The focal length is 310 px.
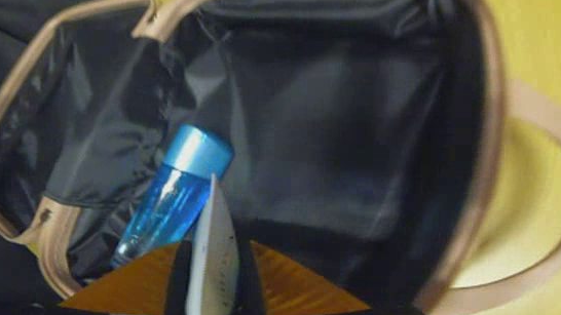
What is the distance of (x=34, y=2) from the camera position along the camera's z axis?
1.288 feet

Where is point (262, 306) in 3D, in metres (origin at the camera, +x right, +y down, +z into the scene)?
(-0.003, 0.056, 0.092)

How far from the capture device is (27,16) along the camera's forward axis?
0.405 m

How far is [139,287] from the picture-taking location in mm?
92

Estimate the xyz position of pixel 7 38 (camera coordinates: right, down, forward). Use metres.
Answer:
(-0.560, -0.293, 0.411)

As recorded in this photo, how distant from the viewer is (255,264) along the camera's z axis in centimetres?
12.6

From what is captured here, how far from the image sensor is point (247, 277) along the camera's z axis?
0.376ft

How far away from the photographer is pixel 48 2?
0.424 m

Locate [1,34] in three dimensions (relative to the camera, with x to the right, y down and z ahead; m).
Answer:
(-0.561, -0.297, 0.389)

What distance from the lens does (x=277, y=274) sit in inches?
4.62

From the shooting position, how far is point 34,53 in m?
0.294

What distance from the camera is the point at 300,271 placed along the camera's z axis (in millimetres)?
120
